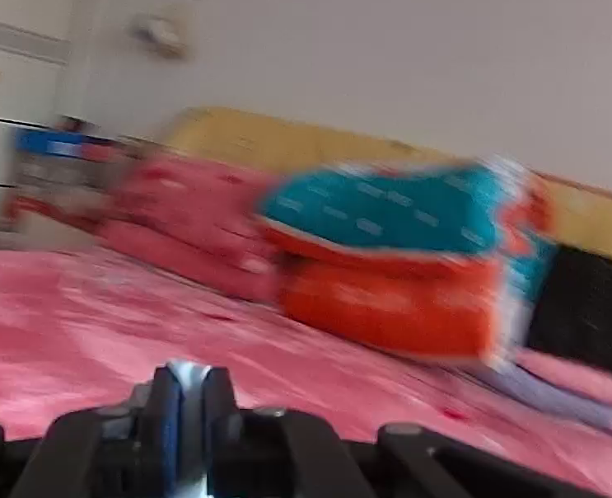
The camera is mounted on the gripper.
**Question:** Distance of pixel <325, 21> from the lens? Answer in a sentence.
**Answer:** Pixel <325, 21> sits 2.16 m from the camera.

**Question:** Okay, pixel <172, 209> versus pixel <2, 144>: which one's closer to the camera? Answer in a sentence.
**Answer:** Of pixel <172, 209> and pixel <2, 144>, the lower depth value goes to pixel <172, 209>.

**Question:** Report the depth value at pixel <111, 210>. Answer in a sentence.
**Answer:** The depth of pixel <111, 210> is 1.94 m.

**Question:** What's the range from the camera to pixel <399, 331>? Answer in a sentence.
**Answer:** As far as I can tell, pixel <399, 331> is 1.42 m from the camera.

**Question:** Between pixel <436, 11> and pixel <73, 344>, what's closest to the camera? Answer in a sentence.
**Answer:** From the camera's viewpoint, the closer of pixel <436, 11> and pixel <73, 344> is pixel <73, 344>.

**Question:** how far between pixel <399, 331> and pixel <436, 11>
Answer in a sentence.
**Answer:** Pixel <399, 331> and pixel <436, 11> sit about 1.17 m from each other.

